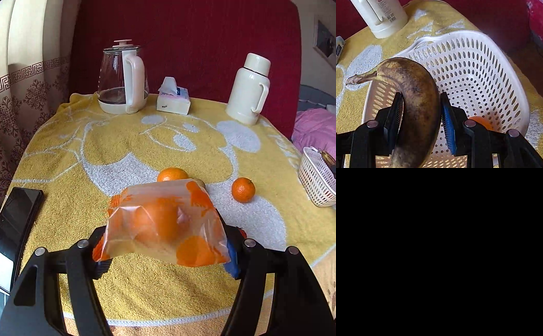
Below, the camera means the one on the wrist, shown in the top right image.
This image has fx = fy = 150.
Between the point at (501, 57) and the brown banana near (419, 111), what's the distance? 3.9 inches
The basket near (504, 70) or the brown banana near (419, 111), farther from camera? the basket
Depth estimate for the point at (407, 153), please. 3.4 inches
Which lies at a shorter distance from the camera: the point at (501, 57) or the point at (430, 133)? the point at (430, 133)
